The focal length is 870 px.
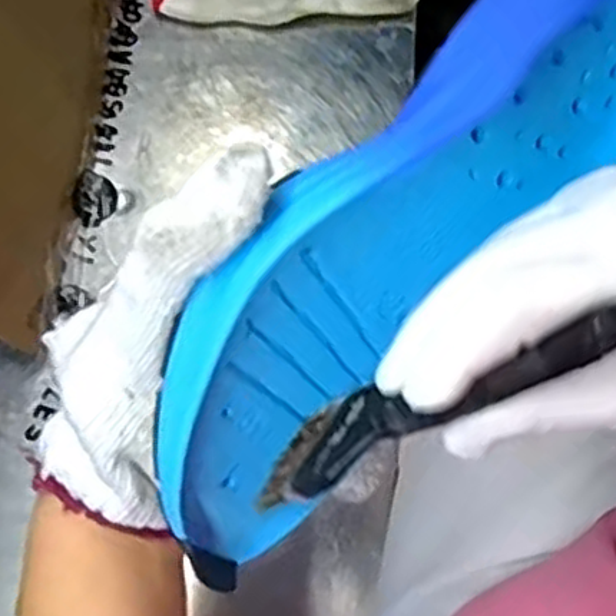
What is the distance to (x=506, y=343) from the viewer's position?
0.769 feet

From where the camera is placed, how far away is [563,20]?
0.284 m

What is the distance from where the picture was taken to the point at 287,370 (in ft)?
0.950

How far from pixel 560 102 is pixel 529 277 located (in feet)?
0.320

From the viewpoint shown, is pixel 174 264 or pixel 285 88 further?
pixel 285 88

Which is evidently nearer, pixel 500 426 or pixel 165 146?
pixel 500 426

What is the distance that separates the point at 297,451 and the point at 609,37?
0.182 metres

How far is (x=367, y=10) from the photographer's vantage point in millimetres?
584

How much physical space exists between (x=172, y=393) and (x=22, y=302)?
26.0 centimetres

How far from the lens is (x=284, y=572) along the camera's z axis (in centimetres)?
48.3

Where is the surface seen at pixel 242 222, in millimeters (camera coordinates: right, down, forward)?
(-18, -25, 251)

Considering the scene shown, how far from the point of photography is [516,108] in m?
0.290

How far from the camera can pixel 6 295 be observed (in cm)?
48.1

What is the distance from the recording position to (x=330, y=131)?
56.6cm

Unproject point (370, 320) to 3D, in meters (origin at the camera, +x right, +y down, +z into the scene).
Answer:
(0.022, 0.004, 0.303)

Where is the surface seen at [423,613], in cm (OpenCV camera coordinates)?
(5.8, 15.2, 43.2)

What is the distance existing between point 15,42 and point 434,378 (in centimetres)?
31.8

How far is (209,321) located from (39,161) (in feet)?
0.933

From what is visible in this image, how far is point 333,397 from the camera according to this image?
30.5 cm

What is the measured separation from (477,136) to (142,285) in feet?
0.394

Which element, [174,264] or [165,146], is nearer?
[174,264]
